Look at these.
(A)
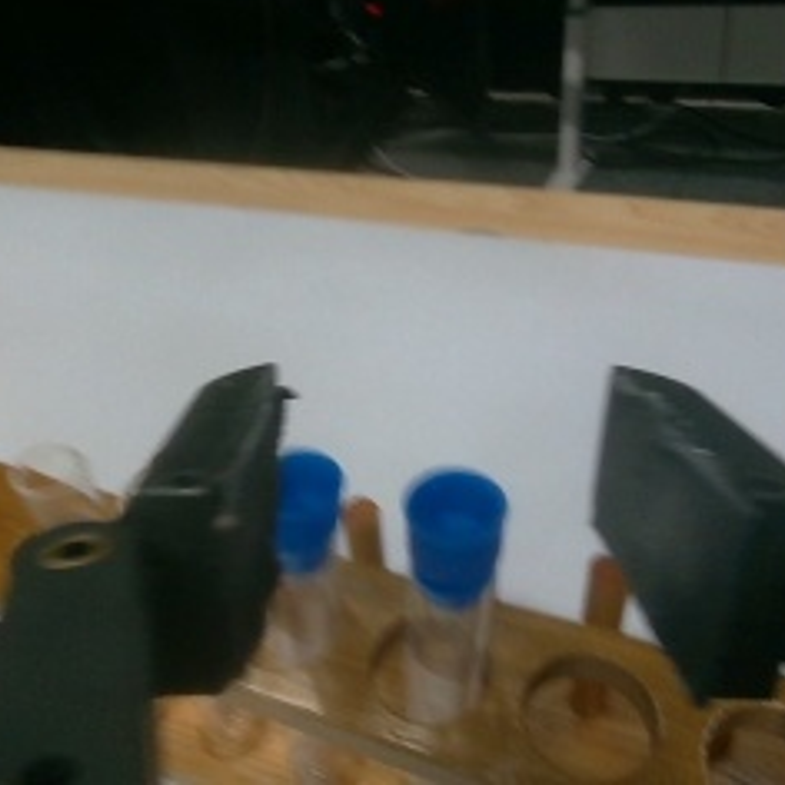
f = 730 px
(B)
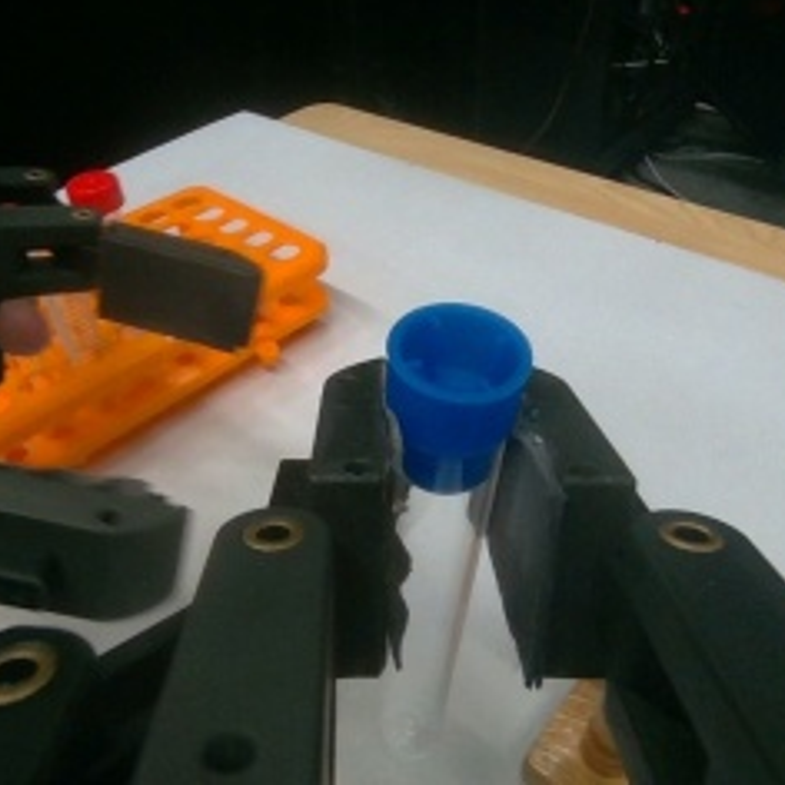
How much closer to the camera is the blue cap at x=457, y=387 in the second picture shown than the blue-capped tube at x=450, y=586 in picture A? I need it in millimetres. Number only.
41

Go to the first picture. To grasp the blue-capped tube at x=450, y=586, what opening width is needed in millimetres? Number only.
14

